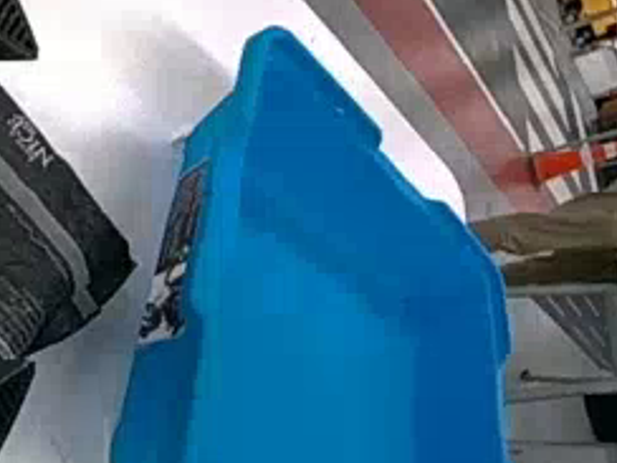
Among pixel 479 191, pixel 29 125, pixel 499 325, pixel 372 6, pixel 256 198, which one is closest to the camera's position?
pixel 29 125

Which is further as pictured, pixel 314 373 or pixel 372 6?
pixel 372 6

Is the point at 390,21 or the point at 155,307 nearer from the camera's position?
the point at 155,307

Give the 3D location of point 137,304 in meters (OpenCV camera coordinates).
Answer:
(-0.083, 0.036, 0.258)

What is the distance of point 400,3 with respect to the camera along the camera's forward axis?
3.015m

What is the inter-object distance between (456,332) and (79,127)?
335 mm

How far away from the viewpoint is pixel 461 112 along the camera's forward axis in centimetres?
339.4

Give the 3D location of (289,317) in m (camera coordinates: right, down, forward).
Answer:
(-0.013, 0.055, 0.357)

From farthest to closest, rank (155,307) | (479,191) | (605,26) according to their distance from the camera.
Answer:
(605,26)
(479,191)
(155,307)

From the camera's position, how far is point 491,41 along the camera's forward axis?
4.478m

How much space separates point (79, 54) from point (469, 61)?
152.95 inches

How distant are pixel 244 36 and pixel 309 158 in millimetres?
118

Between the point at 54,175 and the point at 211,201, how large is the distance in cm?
6.0

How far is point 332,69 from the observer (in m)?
0.491

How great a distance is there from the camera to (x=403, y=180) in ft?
1.236

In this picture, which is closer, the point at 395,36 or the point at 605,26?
the point at 395,36

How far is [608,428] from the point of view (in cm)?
378.2

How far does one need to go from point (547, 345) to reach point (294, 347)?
2.995 metres

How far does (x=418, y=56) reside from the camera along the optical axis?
303.5 cm

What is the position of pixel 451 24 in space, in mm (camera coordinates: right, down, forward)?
(926, -1368, 3695)

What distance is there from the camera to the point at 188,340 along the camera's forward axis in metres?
0.189

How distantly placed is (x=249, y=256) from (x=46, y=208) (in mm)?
162

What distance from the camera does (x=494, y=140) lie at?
3.844m
